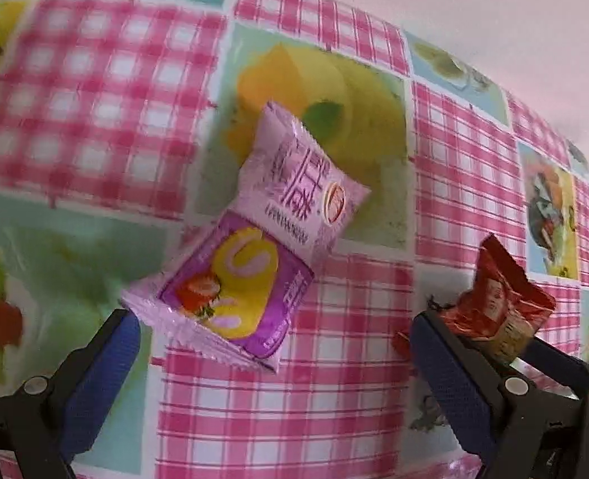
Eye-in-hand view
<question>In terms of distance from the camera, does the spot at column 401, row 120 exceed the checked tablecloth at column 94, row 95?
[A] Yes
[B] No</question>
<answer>A</answer>
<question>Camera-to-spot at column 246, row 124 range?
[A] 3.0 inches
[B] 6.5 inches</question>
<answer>B</answer>
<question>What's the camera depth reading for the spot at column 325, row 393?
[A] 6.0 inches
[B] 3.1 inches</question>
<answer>A</answer>
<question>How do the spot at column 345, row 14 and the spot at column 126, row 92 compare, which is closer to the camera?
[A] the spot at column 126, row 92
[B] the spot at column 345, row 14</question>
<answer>A</answer>
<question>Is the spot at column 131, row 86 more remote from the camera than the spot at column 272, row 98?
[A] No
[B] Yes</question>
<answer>A</answer>
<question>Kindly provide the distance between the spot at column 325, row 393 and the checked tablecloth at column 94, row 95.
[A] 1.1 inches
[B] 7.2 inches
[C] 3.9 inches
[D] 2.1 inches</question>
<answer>B</answer>
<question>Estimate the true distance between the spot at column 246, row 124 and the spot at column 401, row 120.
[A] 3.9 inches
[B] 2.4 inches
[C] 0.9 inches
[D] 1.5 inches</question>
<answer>A</answer>
